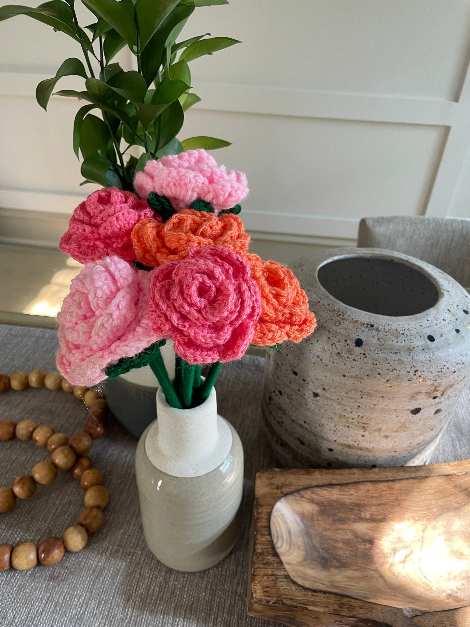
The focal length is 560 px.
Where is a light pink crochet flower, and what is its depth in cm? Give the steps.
Location: (102, 320)
Endpoints: (74, 384), (128, 263)
Size in pixels = √((128 − 74)² + (384 − 263)²) = 133 px
Real size ≈ 9.2 cm
Depth = focal length × real size ÷ size in pixels = 560 × 9.2 ÷ 133 = 38.7 cm
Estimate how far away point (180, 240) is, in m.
0.41
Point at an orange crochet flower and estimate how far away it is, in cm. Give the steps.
Location: (186, 235)
Endpoints: (133, 242), (244, 227)
Size in pixels = √((244 − 133)² + (242 − 227)²) = 112 px
Real size ≈ 8.3 cm
Depth = focal length × real size ÷ size in pixels = 560 × 8.3 ÷ 112 = 41.5 cm
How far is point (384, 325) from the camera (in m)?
0.53
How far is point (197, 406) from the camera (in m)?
0.51
